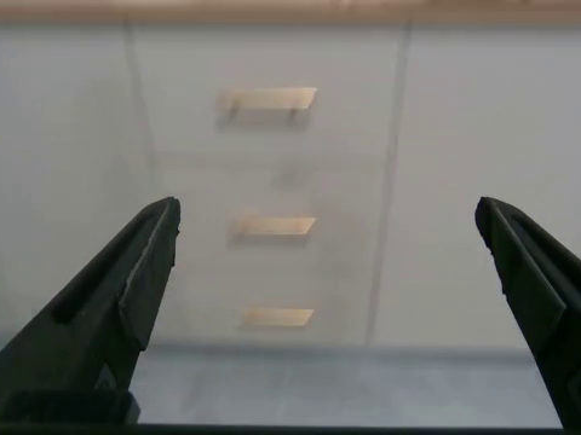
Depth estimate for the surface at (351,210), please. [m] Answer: 0.729 m
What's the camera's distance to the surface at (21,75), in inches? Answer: 24.3 in
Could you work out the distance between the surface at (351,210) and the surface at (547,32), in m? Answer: 0.399 m
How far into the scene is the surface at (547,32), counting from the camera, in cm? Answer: 53.6 cm
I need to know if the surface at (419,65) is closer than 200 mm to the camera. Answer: no
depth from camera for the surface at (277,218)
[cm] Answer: 74.5 cm
